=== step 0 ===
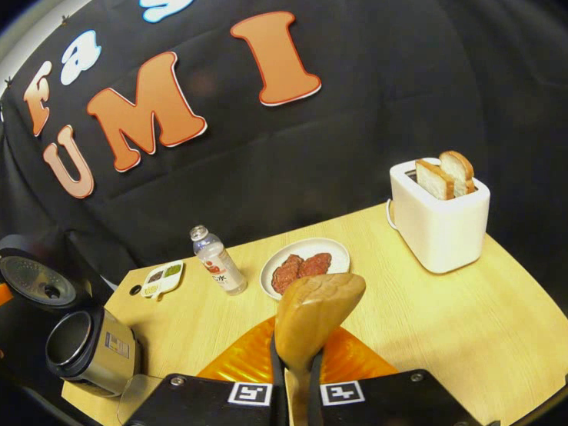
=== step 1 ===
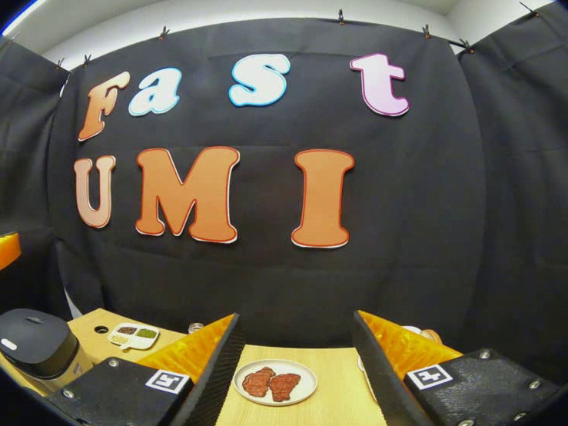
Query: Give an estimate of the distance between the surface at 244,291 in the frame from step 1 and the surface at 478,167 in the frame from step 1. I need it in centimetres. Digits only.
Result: 90.2
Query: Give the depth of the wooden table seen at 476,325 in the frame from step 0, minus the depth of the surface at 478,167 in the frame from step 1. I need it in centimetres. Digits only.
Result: -38.9
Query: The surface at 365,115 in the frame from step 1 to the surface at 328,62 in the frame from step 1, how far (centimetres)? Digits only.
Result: 24.6
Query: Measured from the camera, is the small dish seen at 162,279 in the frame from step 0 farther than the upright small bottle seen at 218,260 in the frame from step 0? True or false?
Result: true
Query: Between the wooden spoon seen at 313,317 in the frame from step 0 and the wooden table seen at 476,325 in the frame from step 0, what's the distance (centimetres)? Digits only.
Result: 34.3
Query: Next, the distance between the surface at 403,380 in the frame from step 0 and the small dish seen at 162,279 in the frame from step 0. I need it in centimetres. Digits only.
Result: 80.1
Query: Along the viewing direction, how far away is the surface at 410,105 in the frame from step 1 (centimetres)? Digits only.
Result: 64.9
